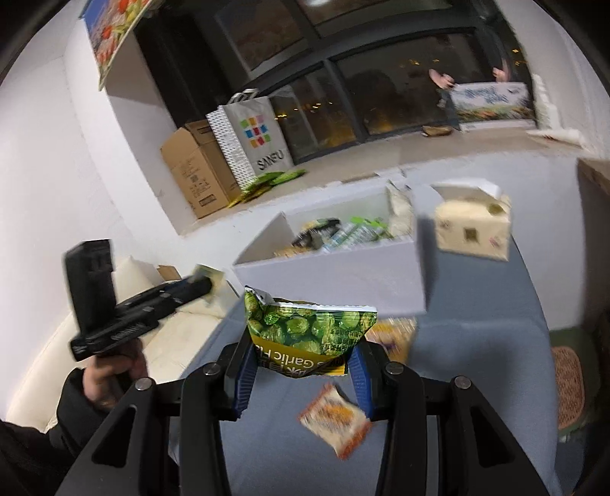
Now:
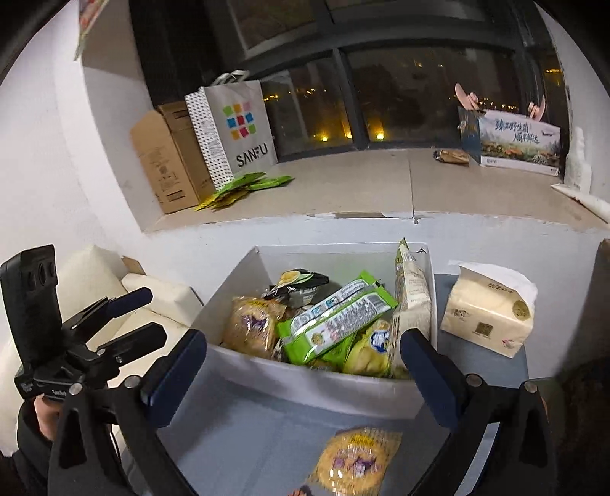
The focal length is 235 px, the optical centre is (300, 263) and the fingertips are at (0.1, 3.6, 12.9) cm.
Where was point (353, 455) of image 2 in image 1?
[375, 340]
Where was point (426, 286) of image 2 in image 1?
[408, 201]
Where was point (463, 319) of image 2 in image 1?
[450, 229]
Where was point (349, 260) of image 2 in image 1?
[353, 207]
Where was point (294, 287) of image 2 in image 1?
[314, 230]
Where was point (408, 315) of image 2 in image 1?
[399, 225]
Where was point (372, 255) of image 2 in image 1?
[370, 198]
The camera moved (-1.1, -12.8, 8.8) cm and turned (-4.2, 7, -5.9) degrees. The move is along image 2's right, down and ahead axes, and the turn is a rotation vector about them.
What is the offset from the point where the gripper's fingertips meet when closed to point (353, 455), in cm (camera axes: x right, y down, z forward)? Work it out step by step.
Match in image 1: (375, 340)
Lens distortion: too large to triangulate
Estimated depth ≈ 18.5 cm
Right of the camera ≈ 5.7 cm
Down from the camera ≈ 20.7 cm
Offset = (right, down, depth) − fingertips = (5.7, 20.7, 18.5) − (0.1, 3.6, 12.9) = (5.6, 17.1, 5.6) cm
Between the fingers? no
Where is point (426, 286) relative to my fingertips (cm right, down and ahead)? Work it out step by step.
Match in image 1: (408, 201)
Lens distortion: too large to triangulate
Estimated depth ≈ 24.2 cm
Right of the camera ≈ 14.5 cm
Down from the camera ≈ 2.6 cm
Offset = (right, down, depth) − fingertips = (14.5, 2.6, 24.2) − (0.1, 3.6, 12.9) = (14.4, -1.0, 11.3) cm
Between the fingers? no
